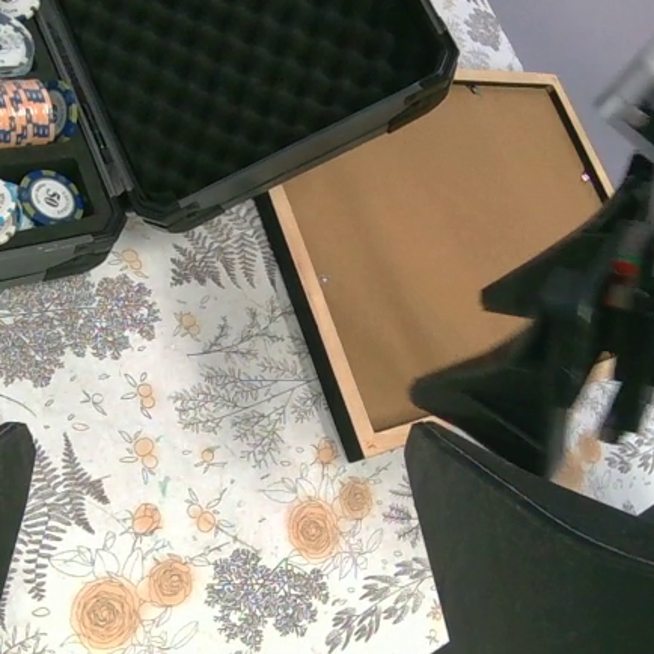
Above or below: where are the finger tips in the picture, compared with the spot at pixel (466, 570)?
Above.
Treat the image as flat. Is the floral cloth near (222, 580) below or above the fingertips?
Below.
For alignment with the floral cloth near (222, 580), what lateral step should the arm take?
Left: 0.004 m.
